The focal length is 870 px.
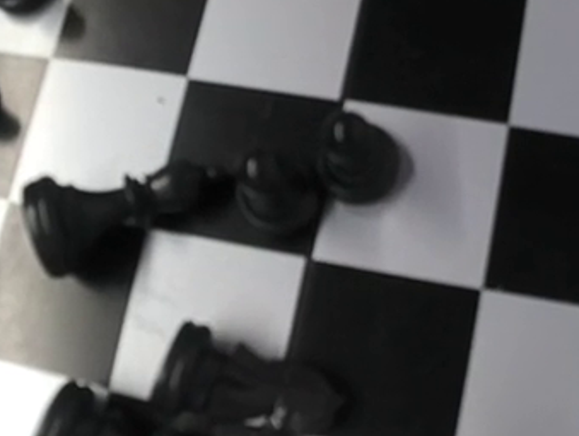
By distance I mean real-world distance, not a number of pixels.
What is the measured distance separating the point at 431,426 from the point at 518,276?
31 mm

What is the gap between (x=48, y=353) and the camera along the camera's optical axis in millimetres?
168

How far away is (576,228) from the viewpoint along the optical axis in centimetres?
15.4

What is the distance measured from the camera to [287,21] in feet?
0.569

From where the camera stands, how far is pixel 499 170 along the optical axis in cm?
15.9

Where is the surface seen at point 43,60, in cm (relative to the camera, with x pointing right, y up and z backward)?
(-5.3, 3.3, -18.2)

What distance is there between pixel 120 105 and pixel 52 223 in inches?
1.30

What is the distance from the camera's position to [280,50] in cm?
17.2

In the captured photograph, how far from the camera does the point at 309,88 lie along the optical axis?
0.556 ft

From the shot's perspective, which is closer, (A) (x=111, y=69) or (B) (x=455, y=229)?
(B) (x=455, y=229)

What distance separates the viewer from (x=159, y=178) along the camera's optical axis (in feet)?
0.536

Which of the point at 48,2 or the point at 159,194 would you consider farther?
the point at 48,2

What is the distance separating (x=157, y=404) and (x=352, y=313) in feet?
0.126

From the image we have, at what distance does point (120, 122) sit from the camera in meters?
0.175

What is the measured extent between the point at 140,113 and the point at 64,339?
47mm

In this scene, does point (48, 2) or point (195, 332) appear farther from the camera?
point (48, 2)

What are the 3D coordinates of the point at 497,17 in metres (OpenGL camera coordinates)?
(0.041, 0.039, -0.165)

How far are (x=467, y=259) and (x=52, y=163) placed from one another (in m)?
0.085

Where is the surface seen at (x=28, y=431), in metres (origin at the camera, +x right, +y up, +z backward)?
(-0.051, -0.042, -0.165)

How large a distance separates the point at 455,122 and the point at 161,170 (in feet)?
0.185

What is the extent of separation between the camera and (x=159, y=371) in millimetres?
148
